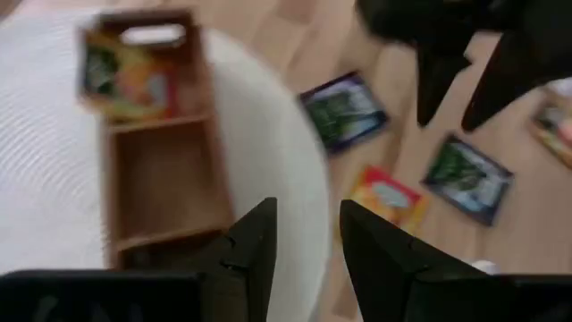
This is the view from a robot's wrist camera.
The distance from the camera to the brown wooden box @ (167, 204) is 0.226m.
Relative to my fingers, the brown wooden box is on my left.
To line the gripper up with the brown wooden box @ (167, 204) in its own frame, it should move 0.105m left and 0.052m down.
